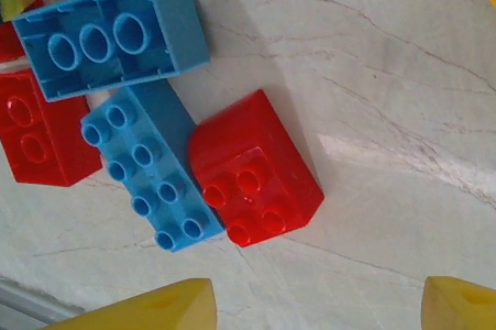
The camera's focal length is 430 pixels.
> If a bug swapped left and right in a detector, which object would it wrongly call the left one, the blue lego at (133, 31) or the red lego at (253, 176)?
The red lego
> If this photo were printed on thin paper and viewed from the front, which side would the blue lego at (133, 31) be on, right or left?
Left
> After swapping the red lego at (253, 176) with the blue brick at (141, 129), is the blue brick at (141, 129) on the left or right side of the red lego at (253, 176), as seen by the camera?
Right
